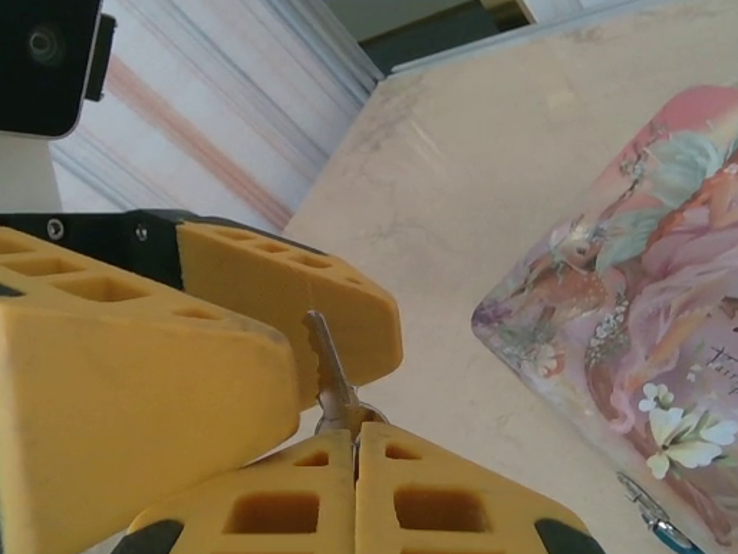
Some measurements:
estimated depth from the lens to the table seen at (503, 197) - 19.0 inches
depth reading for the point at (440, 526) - 3.0 inches
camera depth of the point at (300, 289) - 5.0 inches
